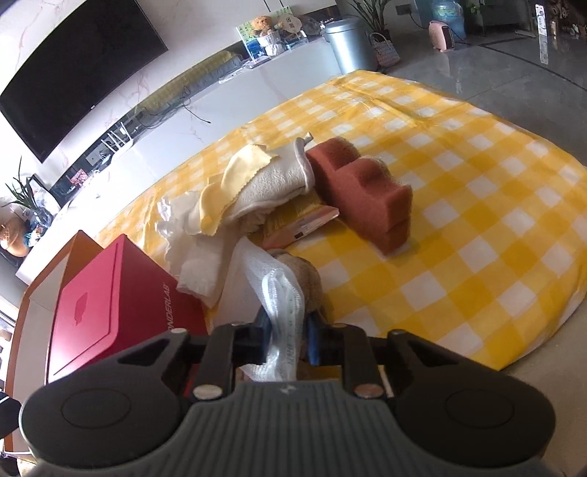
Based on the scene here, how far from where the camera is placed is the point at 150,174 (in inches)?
61.65

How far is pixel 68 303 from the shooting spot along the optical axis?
193 millimetres

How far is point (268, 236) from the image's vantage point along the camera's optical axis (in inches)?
11.14

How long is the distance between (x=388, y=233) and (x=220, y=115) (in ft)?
5.183

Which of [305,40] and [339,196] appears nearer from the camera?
[339,196]

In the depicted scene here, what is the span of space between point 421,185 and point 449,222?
58 mm

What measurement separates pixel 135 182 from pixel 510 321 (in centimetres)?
188.7

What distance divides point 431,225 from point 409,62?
177.2cm

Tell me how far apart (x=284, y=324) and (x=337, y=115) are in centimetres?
40.2

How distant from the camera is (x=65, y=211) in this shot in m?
1.452

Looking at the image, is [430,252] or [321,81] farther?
[321,81]

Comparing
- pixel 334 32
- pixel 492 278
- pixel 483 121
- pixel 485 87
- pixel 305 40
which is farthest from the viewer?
pixel 305 40

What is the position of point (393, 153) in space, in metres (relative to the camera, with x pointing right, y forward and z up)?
(0.130, 0.313, 0.117)

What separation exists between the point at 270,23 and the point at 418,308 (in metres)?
1.838

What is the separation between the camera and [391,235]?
8.20 inches

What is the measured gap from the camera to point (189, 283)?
249 millimetres

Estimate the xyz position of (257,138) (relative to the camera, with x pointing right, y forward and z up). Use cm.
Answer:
(-5.7, 47.4, 19.7)

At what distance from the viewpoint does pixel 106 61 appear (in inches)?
42.56

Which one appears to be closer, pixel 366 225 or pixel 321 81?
pixel 366 225

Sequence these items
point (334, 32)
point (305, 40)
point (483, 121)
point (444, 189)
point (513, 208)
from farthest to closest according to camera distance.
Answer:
point (305, 40) > point (334, 32) > point (483, 121) > point (444, 189) > point (513, 208)

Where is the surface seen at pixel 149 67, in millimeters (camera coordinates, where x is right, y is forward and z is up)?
(-886, 1310, 1142)

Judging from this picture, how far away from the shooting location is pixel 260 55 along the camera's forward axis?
1.484 m

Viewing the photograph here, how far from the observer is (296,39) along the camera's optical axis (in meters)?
1.395
